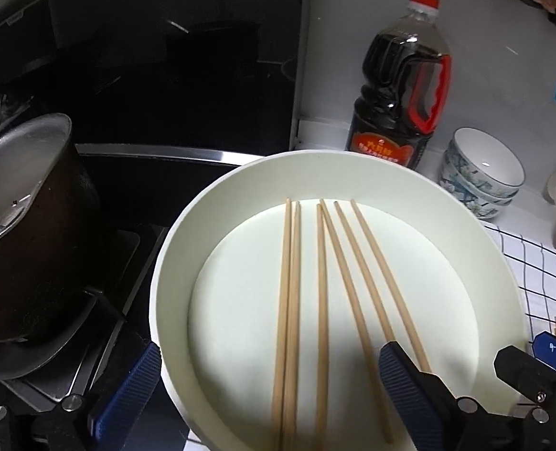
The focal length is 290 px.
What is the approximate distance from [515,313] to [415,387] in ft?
0.613

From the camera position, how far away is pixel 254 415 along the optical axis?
17.0 cm

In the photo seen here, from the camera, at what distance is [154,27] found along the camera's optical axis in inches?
10.74

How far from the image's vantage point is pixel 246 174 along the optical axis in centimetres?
25.8

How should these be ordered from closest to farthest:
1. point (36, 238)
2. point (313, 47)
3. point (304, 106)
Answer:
point (36, 238), point (313, 47), point (304, 106)

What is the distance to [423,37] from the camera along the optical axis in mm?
234

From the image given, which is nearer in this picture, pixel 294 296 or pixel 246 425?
pixel 246 425

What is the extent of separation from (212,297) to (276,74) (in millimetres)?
249

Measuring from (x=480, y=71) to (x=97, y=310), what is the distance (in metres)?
0.529

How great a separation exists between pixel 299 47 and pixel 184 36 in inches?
5.27

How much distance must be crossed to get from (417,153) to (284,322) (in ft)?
0.813

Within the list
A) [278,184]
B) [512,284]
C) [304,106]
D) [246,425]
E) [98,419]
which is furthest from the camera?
[304,106]

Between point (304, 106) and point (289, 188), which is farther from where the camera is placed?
point (304, 106)

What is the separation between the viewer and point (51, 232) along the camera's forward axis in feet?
0.483

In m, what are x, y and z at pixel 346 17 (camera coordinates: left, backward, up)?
(-0.088, -0.302, 0.273)

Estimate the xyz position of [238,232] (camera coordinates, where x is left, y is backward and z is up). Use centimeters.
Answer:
(3.7, -27.7, -0.6)

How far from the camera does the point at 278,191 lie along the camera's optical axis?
29.2 cm

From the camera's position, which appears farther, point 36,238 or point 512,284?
point 512,284

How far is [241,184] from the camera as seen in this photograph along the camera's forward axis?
261 mm

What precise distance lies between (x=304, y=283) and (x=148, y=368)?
0.567 ft

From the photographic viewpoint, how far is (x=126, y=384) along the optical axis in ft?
0.235

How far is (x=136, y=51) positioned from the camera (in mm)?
299

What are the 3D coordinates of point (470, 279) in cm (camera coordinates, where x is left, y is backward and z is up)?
(-19.4, -24.6, -4.7)
